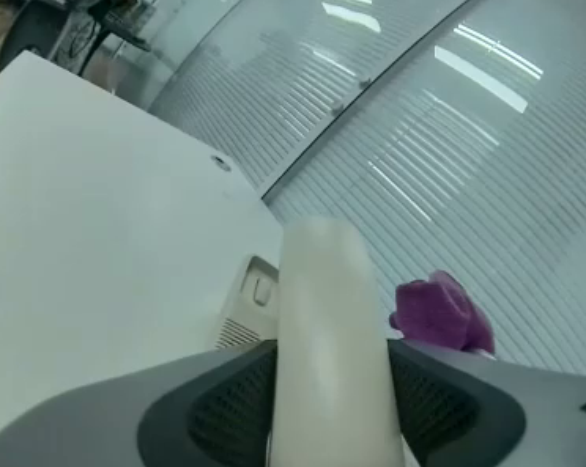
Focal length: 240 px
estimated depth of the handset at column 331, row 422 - 7 cm
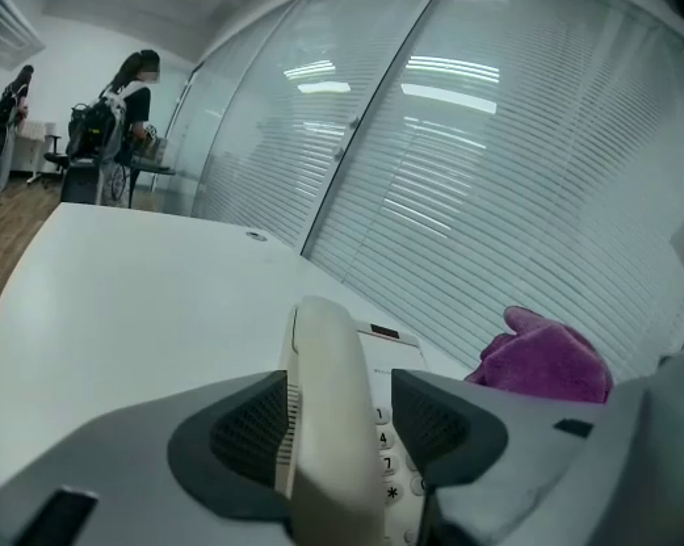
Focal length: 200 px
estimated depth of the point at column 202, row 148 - 116 cm
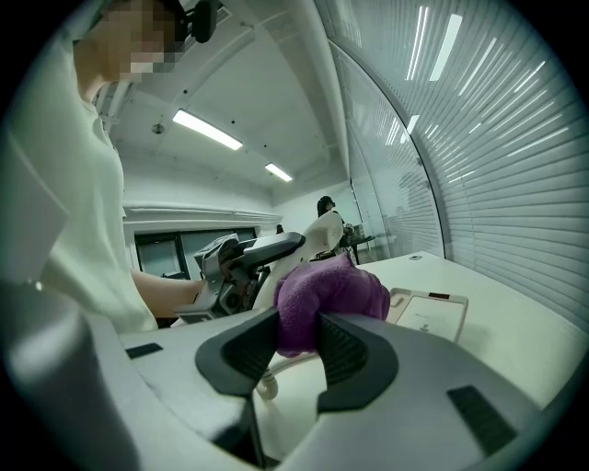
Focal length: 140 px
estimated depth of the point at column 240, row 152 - 303 cm
